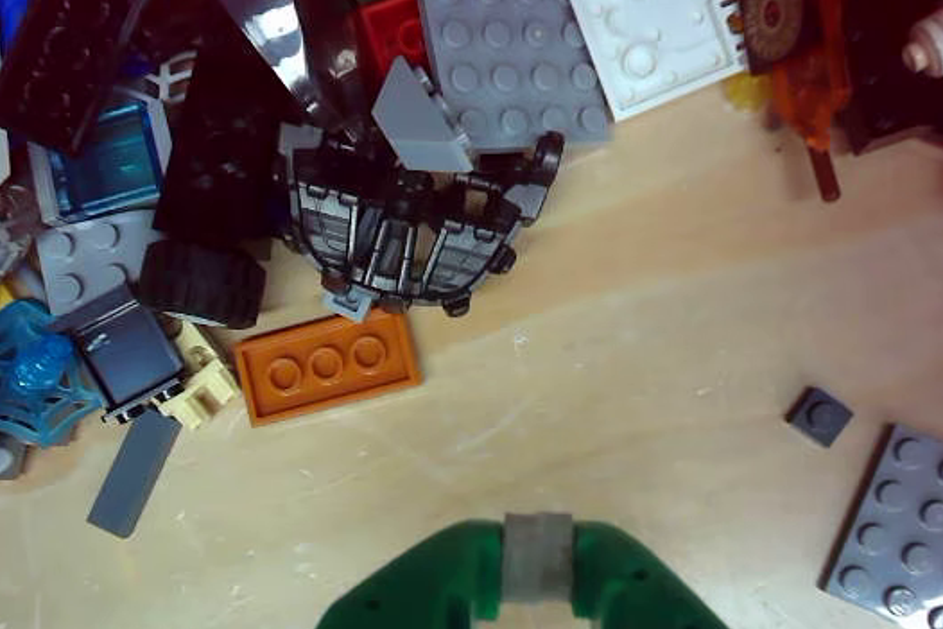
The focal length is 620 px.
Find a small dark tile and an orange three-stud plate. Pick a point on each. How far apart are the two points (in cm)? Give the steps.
Small dark tile: pixel (818, 414), depth: about 13.9 cm
Orange three-stud plate: pixel (325, 366), depth: about 14.5 cm
Difference in the image plane: about 11.2 cm
Depth difference = 14.5 - 13.9 = 0.6 cm
Distance = sqrt(difference in the image plane^2 + depth difference^2) = sqrt(11.2^2 + 0.6^2) = 11.2 cm
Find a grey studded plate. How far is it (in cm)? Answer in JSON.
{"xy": [931, 542], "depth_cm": 13.5}
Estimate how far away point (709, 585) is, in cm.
14.1
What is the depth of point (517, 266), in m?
0.148
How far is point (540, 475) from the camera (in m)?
0.145
